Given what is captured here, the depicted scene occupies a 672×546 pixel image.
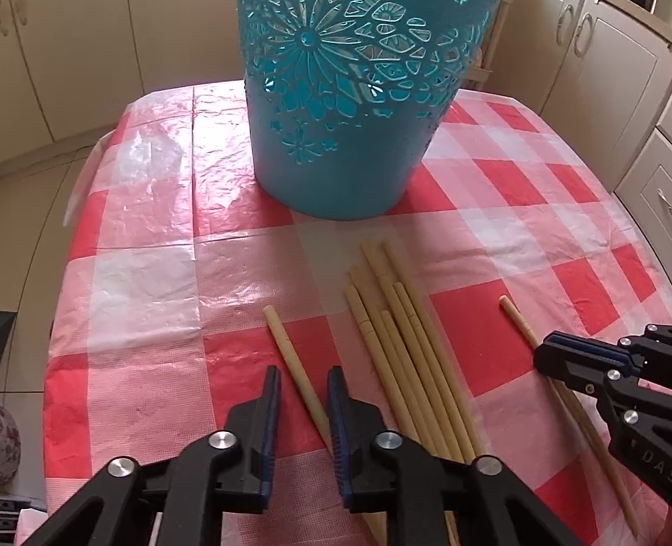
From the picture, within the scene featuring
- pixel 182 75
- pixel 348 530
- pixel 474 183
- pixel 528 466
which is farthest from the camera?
pixel 182 75

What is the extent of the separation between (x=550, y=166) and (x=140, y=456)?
0.402 metres

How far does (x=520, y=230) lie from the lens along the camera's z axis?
0.213 meters

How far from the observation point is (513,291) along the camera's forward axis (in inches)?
7.04

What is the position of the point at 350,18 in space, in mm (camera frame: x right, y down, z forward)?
(8, -89, 91)

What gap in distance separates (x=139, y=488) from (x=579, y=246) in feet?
1.000

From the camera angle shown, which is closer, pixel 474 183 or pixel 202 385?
pixel 202 385

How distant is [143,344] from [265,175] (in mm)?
113

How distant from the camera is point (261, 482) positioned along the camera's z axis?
2.50 inches

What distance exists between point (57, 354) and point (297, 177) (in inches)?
5.89

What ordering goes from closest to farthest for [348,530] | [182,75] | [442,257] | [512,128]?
[348,530] < [442,257] < [512,128] < [182,75]

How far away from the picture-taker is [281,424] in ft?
0.384

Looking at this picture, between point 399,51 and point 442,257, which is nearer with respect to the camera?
point 399,51

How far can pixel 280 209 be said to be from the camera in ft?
0.604

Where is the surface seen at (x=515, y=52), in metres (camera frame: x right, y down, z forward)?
(0.592, -0.704, 0.767)

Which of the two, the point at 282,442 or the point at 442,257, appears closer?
the point at 282,442

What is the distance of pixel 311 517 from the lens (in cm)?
9.7

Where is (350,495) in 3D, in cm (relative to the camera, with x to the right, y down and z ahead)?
(0.5, 5.1, 6.4)

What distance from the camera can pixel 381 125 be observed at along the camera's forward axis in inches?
5.24

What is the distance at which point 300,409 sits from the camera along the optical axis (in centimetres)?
12.2

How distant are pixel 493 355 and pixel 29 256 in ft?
3.219

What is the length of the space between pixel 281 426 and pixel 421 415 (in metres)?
0.058

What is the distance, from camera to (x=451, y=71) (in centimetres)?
11.7
